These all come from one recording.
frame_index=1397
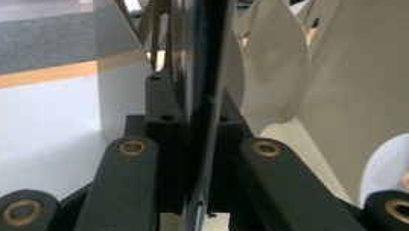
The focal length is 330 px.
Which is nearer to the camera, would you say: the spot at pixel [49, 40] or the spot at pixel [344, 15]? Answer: The spot at pixel [344, 15].
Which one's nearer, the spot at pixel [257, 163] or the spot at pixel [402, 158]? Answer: The spot at pixel [257, 163].
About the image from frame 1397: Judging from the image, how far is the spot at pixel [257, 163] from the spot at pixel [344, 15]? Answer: 26.9 cm.
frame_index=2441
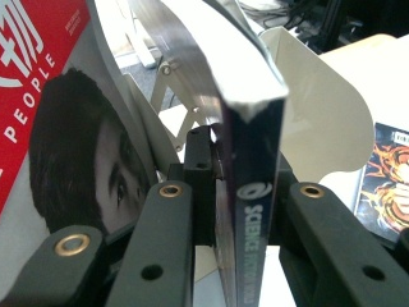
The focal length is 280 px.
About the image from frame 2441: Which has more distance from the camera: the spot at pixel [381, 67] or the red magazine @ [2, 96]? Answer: The spot at pixel [381, 67].
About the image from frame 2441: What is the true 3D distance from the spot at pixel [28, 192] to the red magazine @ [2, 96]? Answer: 3.9 cm.
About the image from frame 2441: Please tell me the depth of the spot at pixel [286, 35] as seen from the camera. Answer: 24.4 cm.
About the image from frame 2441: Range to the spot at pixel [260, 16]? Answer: 198.0 cm.
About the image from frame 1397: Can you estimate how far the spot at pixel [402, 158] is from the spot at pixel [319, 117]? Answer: 9.9 cm.
